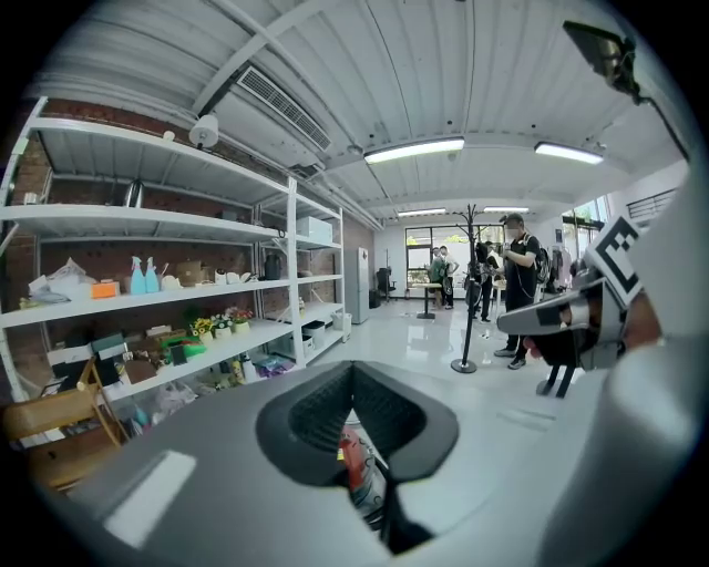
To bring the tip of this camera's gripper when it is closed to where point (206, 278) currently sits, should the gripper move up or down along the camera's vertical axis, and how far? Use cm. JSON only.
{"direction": "up", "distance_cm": 11.8}

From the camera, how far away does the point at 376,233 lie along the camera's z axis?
18.803ft

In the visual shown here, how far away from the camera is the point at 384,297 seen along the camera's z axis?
5570mm

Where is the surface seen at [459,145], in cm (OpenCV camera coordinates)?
(115.4, -152.3, 128.5)

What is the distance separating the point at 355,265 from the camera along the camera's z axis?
3054mm

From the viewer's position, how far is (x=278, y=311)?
1.994 m

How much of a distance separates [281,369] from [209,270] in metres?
1.005

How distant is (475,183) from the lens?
2.664 metres

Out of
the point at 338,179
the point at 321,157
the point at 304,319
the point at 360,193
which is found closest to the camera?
the point at 304,319

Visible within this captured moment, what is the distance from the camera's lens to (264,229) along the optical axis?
1.127 metres

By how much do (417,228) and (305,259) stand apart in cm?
440.0

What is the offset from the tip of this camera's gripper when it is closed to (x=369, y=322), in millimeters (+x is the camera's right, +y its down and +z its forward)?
(358, 659, 3202)

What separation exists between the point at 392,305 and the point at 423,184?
3.246m

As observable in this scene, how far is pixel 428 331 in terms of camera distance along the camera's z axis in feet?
8.636

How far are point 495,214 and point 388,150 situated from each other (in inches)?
203.62

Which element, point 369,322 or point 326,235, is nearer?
point 326,235

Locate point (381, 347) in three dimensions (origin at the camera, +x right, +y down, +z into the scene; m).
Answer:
(0.417, 0.822, 2.207)

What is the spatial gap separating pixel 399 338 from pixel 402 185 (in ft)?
9.945

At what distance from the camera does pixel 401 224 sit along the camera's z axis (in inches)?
215.67

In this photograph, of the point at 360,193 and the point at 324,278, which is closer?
the point at 324,278

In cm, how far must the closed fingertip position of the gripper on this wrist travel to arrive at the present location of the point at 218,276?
121.5

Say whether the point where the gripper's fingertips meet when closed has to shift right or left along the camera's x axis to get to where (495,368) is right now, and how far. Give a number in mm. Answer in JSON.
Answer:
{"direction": "right", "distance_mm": 1537}

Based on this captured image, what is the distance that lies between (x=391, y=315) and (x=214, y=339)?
3420mm

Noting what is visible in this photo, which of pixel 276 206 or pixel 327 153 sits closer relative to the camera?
pixel 276 206

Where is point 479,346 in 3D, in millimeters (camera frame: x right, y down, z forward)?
(1743, 800, 1892)

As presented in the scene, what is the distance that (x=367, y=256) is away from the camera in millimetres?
3377

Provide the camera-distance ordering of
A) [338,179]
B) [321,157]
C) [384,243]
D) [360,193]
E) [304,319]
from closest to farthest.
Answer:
[304,319] → [321,157] → [338,179] → [360,193] → [384,243]
